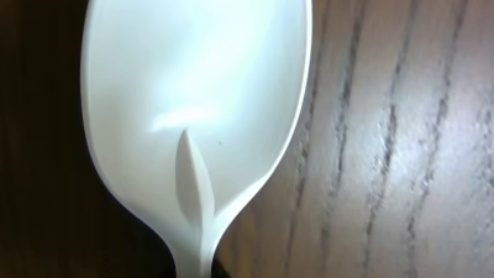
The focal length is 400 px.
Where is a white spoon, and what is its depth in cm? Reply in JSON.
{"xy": [196, 38], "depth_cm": 6.9}
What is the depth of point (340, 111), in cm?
7.7
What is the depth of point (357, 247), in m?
0.090
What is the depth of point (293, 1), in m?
0.067
